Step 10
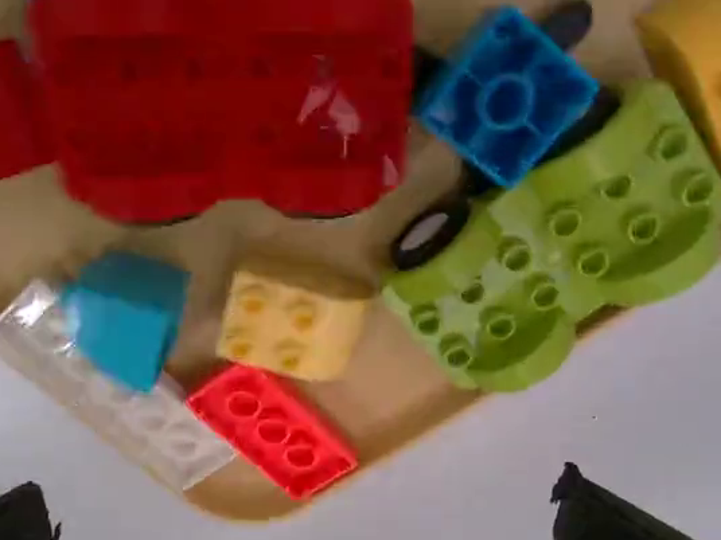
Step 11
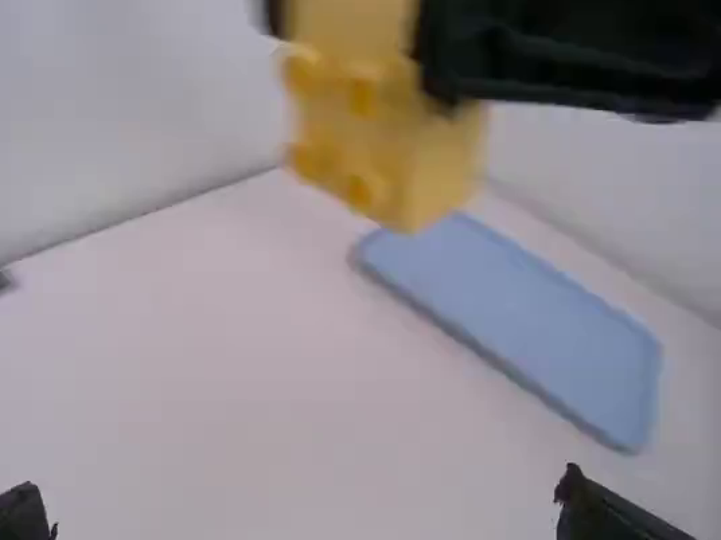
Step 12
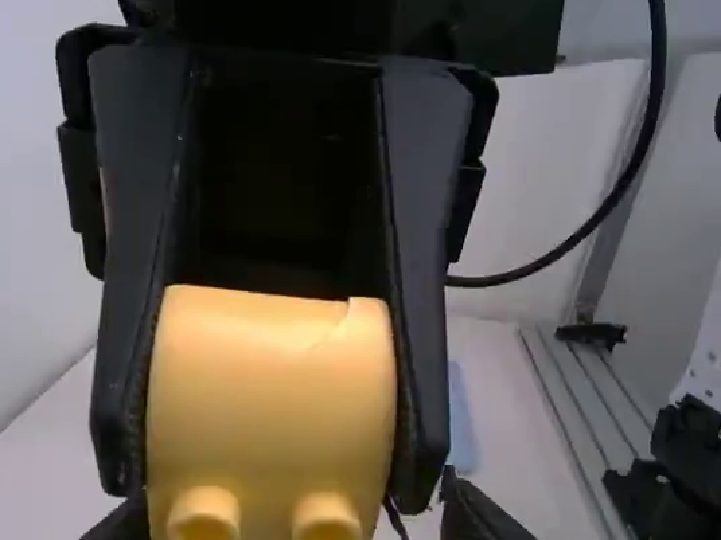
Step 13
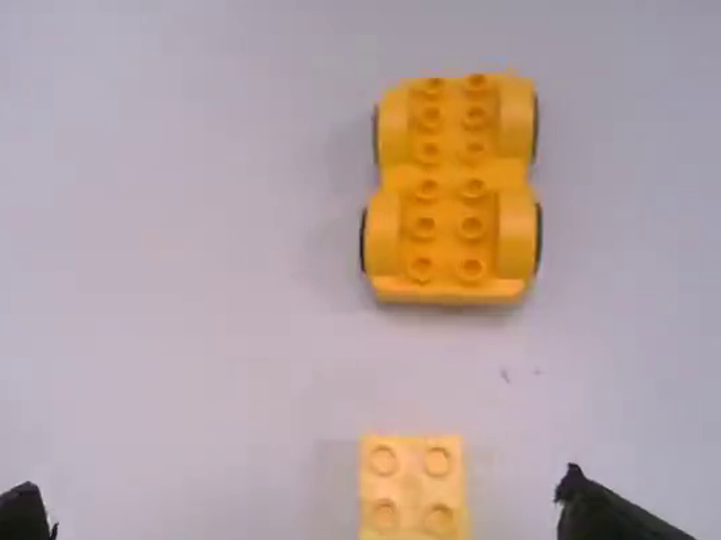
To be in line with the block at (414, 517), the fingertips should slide 33 millimetres to the right.
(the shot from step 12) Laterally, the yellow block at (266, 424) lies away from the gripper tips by 5 millimetres to the left.
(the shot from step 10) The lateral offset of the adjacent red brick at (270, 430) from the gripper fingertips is 12 millimetres to the left.
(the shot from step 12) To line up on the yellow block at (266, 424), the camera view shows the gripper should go up.
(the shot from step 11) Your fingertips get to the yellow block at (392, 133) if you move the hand 14 millimetres to the right, 63 millimetres up and 17 millimetres forward.
